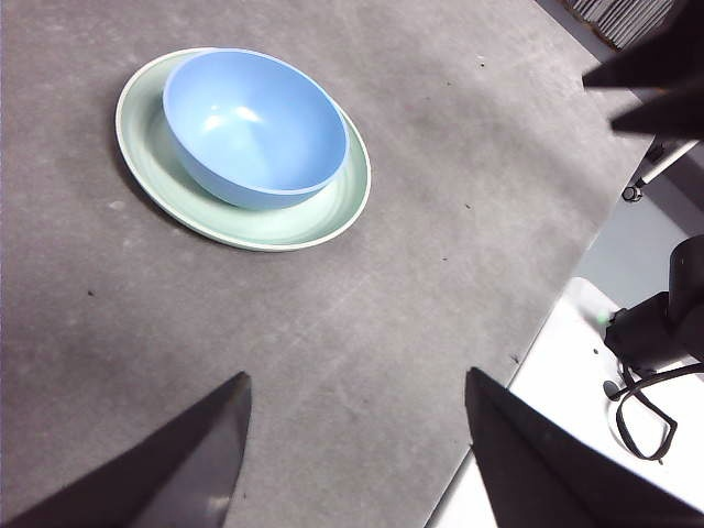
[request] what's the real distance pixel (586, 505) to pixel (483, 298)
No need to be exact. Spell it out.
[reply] three hundred ninety-six millimetres
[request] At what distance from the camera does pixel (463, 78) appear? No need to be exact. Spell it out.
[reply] six hundred thirty millimetres
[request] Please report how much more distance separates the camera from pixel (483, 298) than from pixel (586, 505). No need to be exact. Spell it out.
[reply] three hundred eighty-eight millimetres
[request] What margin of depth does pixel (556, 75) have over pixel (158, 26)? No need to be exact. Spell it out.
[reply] two hundred ninety-nine millimetres
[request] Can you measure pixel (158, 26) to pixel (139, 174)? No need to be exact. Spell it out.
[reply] one hundred eighty-nine millimetres
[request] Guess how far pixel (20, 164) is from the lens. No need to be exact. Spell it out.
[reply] three hundred thirty-three millimetres
